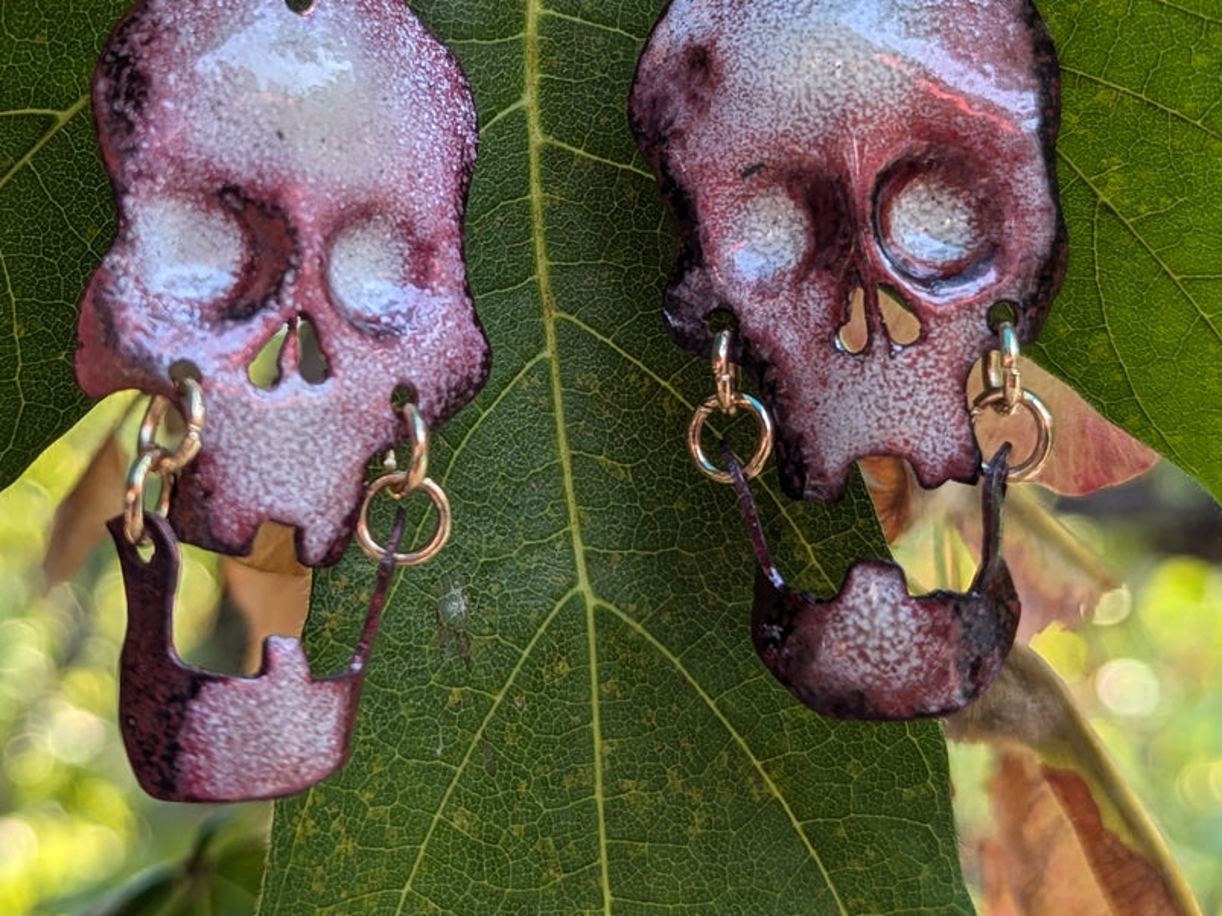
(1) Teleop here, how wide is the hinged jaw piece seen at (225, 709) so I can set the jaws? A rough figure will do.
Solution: approximately 17 millimetres
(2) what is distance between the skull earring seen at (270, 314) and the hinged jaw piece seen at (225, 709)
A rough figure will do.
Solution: approximately 27 millimetres
